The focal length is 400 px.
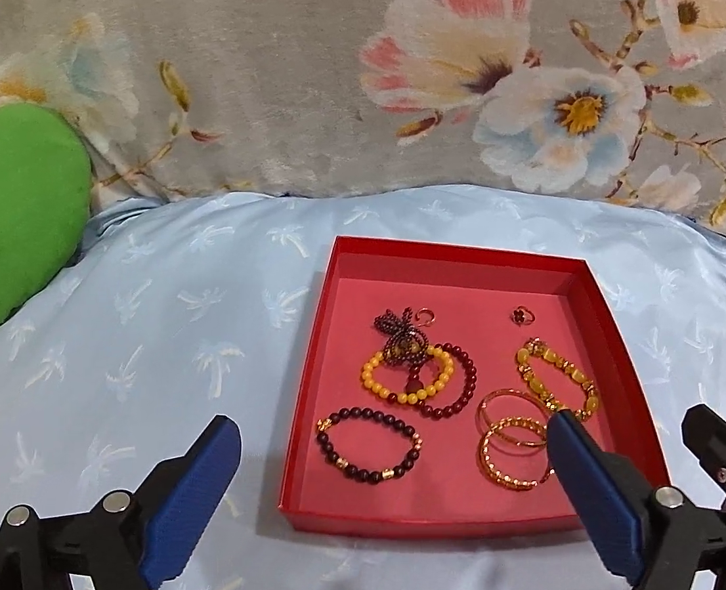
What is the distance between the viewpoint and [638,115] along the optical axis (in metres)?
0.379

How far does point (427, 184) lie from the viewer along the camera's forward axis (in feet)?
1.656

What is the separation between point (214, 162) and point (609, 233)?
49.6 cm

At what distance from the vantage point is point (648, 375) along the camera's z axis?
300mm

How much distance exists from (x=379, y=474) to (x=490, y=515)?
78 millimetres

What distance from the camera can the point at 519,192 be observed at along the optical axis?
491mm

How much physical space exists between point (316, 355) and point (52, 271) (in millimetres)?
358

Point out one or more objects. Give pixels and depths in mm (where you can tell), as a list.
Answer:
- grey floral blanket (272, 25): 337 mm
- shallow red tray (619, 347): 267 mm
- dark stone (522, 316): 341 mm
- dark red bead bracelet (459, 383)

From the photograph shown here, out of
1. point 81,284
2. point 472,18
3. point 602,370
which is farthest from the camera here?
point 81,284

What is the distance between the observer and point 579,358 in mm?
316

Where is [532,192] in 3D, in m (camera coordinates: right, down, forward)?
(0.228, -0.141, 0.504)

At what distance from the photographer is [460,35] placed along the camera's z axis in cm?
34.0

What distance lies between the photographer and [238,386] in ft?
0.946

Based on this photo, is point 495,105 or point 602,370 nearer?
point 602,370

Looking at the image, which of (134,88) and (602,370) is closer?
(602,370)

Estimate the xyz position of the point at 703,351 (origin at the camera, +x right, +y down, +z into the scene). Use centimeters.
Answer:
(36.7, 6.1, 32.0)

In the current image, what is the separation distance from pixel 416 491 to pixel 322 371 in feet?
0.382

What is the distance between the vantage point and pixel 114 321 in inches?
13.00
